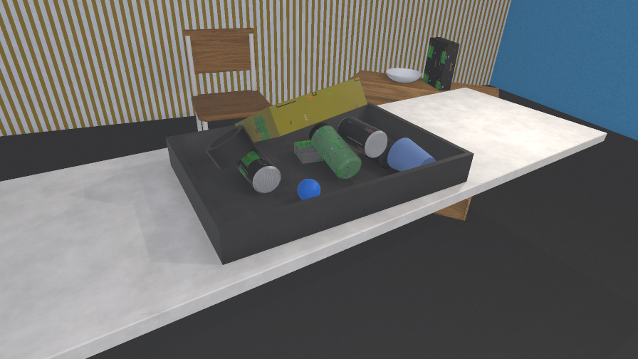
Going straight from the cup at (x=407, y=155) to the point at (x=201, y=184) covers 47.3 cm.
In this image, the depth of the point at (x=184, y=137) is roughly 90.4 cm.
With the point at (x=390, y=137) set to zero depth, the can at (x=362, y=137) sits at -23.4 cm.
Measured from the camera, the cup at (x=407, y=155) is 86.9 cm away.
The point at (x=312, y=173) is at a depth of 91.1 cm.
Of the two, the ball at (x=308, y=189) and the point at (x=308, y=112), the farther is the ball at (x=308, y=189).
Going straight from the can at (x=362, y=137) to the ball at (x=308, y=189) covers 18.9 cm.
